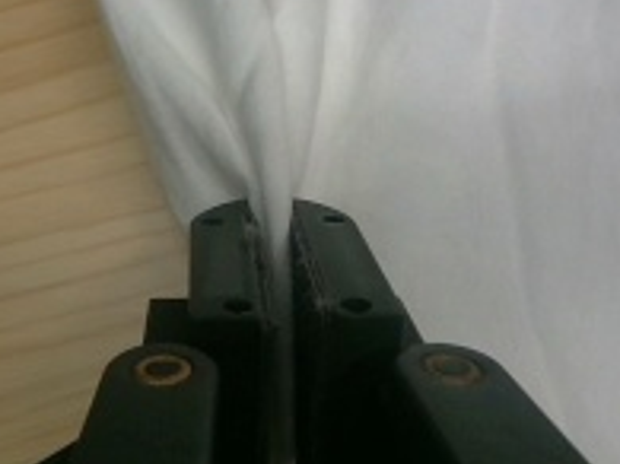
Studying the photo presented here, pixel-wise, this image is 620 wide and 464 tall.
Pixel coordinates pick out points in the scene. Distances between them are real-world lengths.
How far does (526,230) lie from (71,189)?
103mm

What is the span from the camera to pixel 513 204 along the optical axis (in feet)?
0.523

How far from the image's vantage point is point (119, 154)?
0.161m

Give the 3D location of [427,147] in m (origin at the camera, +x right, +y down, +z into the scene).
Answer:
(0.025, -0.019, 0.161)

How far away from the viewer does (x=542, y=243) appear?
0.511 feet

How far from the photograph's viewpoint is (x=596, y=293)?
0.497ft

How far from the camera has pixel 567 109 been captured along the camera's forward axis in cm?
16.5

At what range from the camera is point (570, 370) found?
14.6 centimetres

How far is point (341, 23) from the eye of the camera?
167 mm

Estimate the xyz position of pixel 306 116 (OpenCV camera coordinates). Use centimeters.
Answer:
(-0.1, -2.6, 15.9)

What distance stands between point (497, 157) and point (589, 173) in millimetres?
19

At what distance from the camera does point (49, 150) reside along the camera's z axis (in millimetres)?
160

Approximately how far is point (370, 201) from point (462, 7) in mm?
55

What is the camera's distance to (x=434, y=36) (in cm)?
17.0

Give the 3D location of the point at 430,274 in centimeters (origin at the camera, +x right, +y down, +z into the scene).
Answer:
(2.5, 0.9, 15.4)
